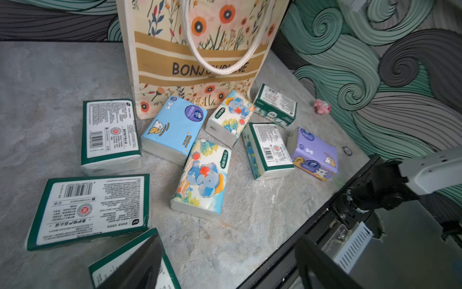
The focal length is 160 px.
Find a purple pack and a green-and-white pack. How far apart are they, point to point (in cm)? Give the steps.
Purple pack: pixel (313, 154), depth ~ 45.0 cm
Green-and-white pack: pixel (87, 207), depth ~ 23.7 cm
Difference across the image ~ 45.0 cm
Depth difference = 45.0 - 23.7 = 21.3 cm
Distance = sqrt(difference across the image**2 + depth difference**2) = sqrt(45.0**2 + 21.3**2) = 49.8 cm
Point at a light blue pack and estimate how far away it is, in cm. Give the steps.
Pixel: (169, 136)
Opposite edges: (160, 156), (185, 100)
Apparent size = sqrt((185 - 160)**2 + (156 - 100)**2) = 61 px
True size ~ 14.0 cm
Depth = focal length * true size / apparent size = 160 * 14.0 / 61 = 36.7 cm
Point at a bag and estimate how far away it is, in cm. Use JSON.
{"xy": [166, 70], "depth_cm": 34.4}
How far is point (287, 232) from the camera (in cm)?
38.0
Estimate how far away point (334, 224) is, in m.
0.432
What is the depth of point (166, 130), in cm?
34.3
